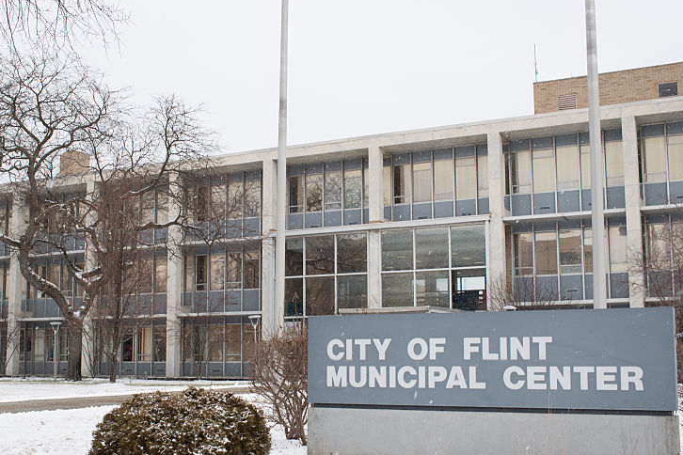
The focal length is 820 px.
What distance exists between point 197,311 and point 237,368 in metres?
3.72

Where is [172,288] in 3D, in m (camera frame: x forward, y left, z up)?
(43.79, 9.18, -3.30)

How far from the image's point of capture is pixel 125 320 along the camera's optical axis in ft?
124

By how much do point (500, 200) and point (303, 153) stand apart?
33.7 ft

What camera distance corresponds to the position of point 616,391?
9.01m

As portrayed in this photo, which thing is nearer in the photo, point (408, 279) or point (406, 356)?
point (406, 356)

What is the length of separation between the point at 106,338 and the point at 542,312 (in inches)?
1429

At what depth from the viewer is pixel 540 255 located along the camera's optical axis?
37.5 meters

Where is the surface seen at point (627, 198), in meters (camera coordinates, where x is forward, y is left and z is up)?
(35.50, -12.06, 1.19)

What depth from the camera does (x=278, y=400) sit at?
1179 centimetres

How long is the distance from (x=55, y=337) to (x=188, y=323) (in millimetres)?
9073

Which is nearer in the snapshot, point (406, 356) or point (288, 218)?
point (406, 356)

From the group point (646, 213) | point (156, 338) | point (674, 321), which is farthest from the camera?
point (156, 338)

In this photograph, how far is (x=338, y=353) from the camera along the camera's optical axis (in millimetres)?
10156

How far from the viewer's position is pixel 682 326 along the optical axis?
26299mm

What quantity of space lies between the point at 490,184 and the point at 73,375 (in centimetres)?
2085

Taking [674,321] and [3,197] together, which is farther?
[3,197]

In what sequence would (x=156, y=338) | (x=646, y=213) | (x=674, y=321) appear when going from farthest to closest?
(x=156, y=338), (x=646, y=213), (x=674, y=321)

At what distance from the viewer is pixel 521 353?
9.42 meters

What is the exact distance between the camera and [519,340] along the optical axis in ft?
31.0

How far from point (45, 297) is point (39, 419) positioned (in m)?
36.4

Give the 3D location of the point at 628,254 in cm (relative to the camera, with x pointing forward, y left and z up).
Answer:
(3414, -1170, -111)

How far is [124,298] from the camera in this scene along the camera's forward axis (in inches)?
1396
